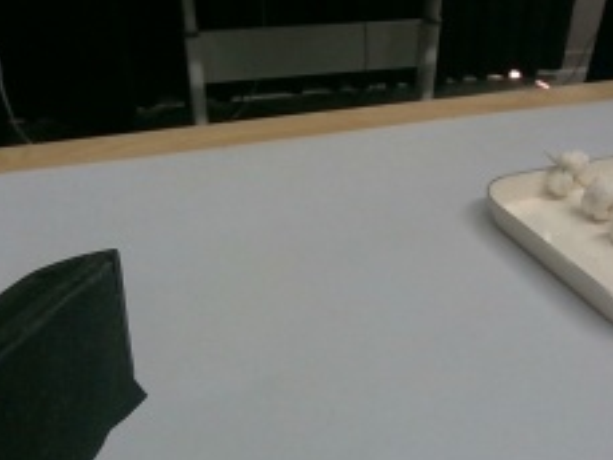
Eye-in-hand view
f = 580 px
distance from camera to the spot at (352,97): 89in
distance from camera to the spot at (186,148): 19in
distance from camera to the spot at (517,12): 94in
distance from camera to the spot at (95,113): 68in
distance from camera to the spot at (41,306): 3in
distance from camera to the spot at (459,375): 10in
